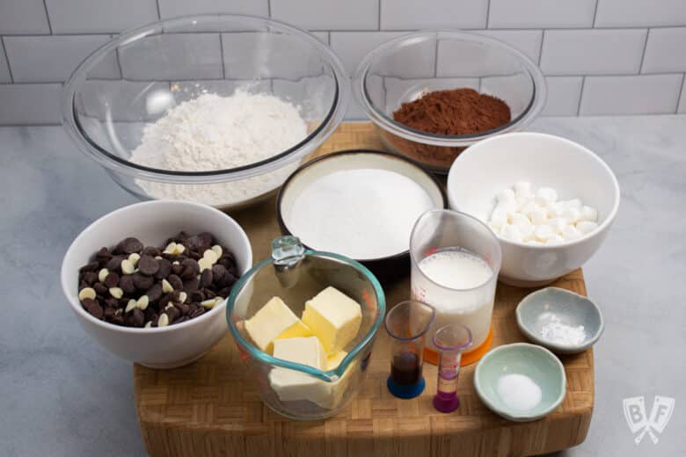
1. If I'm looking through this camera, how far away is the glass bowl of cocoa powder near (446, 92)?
46.3 inches
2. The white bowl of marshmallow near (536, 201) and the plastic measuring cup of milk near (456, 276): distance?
5.3 inches
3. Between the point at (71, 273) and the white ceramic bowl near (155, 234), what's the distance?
3.6 inches
